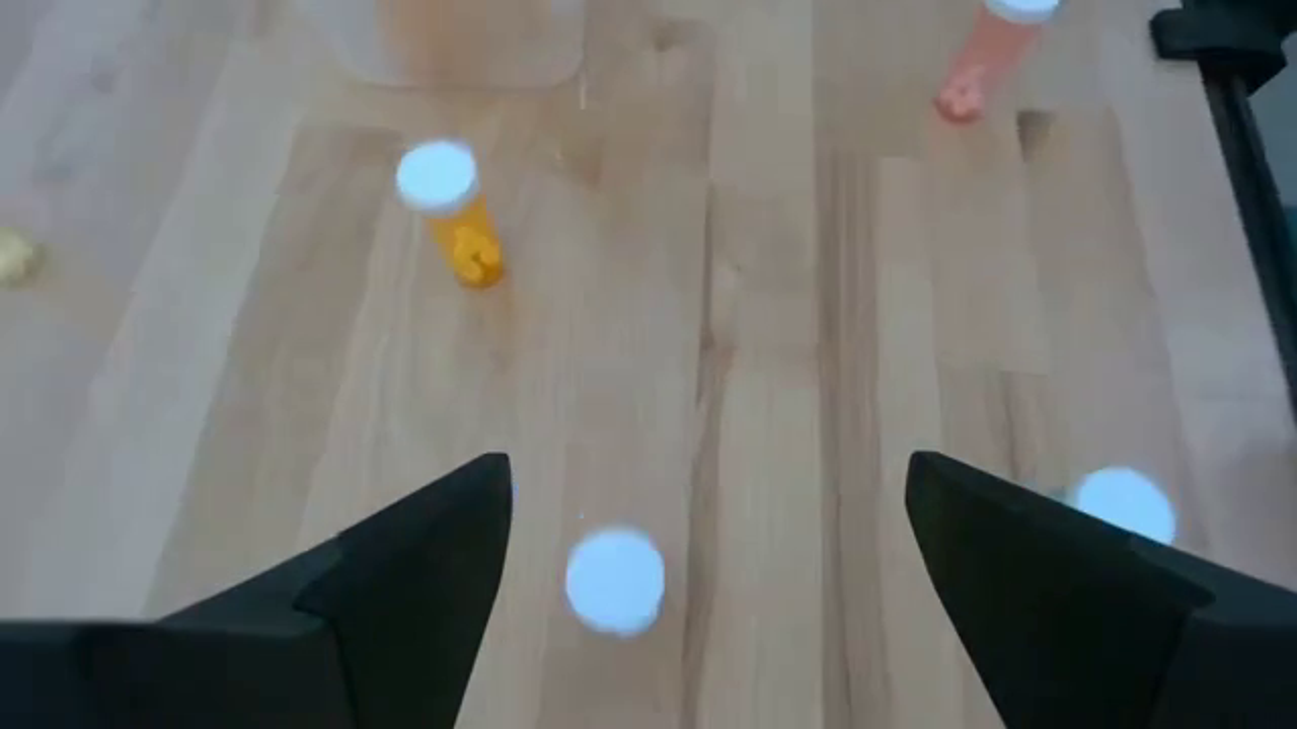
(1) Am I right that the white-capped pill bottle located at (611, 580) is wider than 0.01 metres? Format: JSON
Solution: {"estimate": true}
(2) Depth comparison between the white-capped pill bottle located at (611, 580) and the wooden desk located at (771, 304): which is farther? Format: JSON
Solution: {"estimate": "wooden desk"}
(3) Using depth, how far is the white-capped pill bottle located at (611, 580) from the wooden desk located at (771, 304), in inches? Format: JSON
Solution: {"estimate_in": 5.4}
